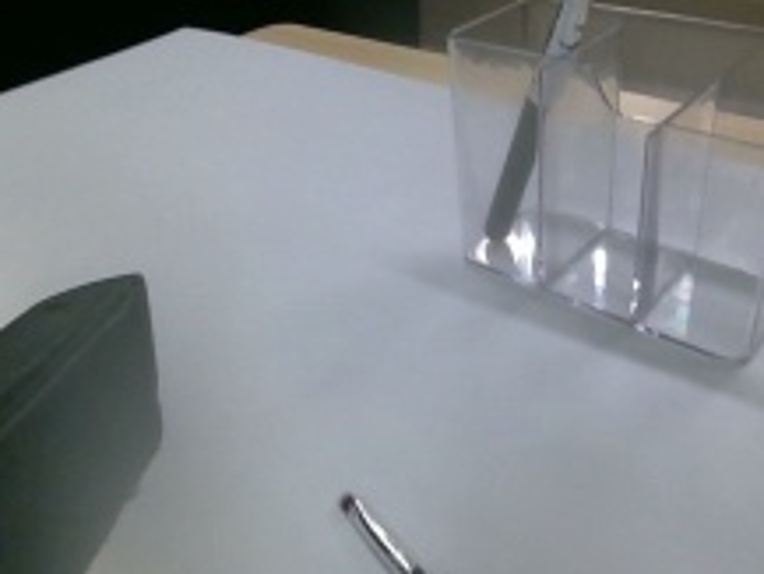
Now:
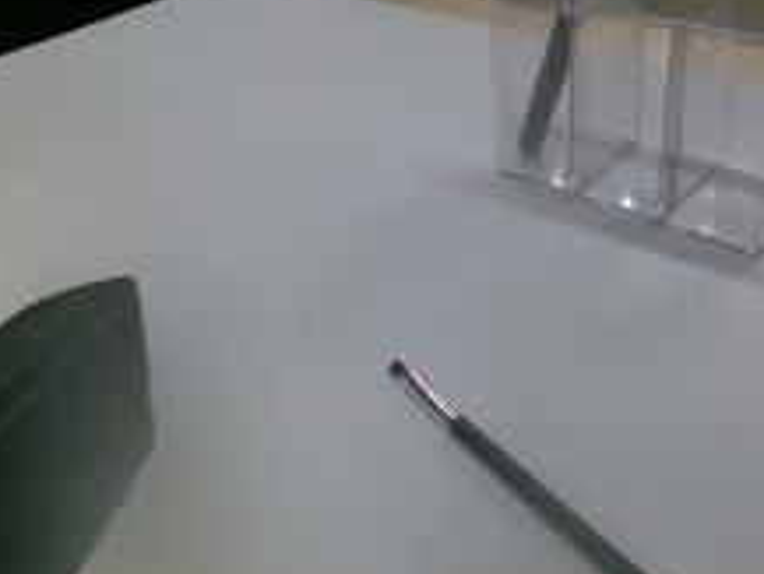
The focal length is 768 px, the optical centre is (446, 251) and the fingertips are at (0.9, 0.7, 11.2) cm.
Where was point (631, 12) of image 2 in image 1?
[602, 103]
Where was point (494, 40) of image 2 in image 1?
[458, 124]
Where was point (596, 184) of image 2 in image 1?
[566, 279]
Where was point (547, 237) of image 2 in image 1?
[512, 339]
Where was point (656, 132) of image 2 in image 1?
[630, 221]
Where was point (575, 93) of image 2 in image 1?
[544, 182]
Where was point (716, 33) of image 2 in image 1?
[693, 131]
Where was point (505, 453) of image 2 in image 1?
out of view
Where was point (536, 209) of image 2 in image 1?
[502, 305]
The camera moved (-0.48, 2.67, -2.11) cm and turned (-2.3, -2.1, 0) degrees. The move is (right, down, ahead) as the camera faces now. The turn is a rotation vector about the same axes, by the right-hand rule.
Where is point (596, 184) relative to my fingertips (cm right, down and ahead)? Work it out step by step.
Same point in image 1: (566, 279)
Lens distortion: small
Without the rotation = (566, 279) rotated by (2.3, 2.1, 0) degrees = (595, 248)
Shift in y = 248 - 184 = 64 px
Pixels from centre = 248 - 251 = -3 px
Depth = (focal length * move down - pixels from centre * move ahead) / shift = (768 * 2.67 - (-3) * (-2.11)) / 64 = (2050.56 - 6.33) / 64 = 2044.23 / 64 = 31.9 cm
Right of the camera = (x - centre x) * depth / focal length = (596 - 446) * 31.9 / 768 = 6.2 cm
Down from the camera = (y - centre y) * depth / focal length = (184 - 251) * 31.9 / 768 = -2.8 cm
From the fingertips = (right, down, depth) - fingertips = (6.2, -2.8, 31.9) - (0.9, 0.7, 11.2) = (5.3, -3.5, 20.7) cm
Would closing now pinch that exact spot? no
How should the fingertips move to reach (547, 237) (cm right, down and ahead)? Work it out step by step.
Same point in image 1: (512, 339)
Lens distortion: small
Without the rotation = (512, 339) rotated by (2.3, 2.1, 0) degrees = (540, 308)
Shift in y = 308 - 237 = 71 px
Pixels from centre = 308 - 251 = 57 px
Depth = (focal length * move down - pixels from centre * move ahead) / shift = (768 * 2.67 - 57 * (-2.11)) / 71 = (2050.56 - (-120.27)) / 71 = 2170.83 / 71 = 30.6 cm
Right of the camera = (x - centre x) * depth / focal length = (547 - 446) * 30.6 / 768 = 4.0 cm
Down from the camera = (y - centre y) * depth / focal length = (237 - 251) * 30.6 / 768 = -0.6 cm
From the fingertips = (right, down, depth) - fingertips = (4.0, -0.6, 30.6) - (0.9, 0.7, 11.2) = (3.1, -1.3, 19.4) cm
Would closing now pinch that exact spot? no
